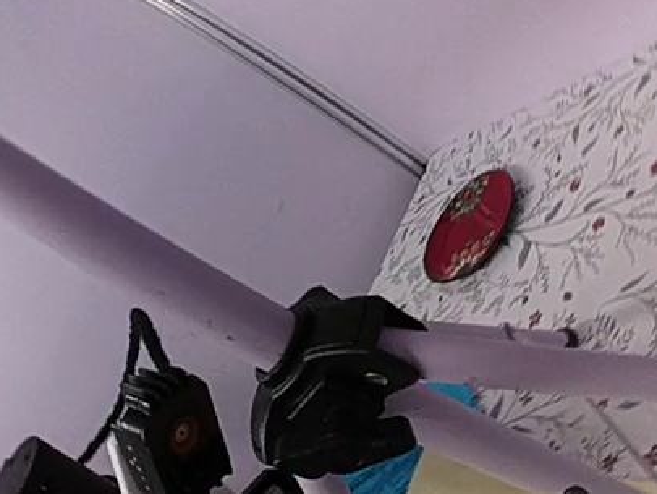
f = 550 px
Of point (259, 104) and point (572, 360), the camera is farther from point (259, 104).
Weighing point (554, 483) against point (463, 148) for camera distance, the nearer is point (554, 483).
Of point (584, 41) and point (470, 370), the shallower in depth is point (470, 370).
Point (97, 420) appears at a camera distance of 735 mm.
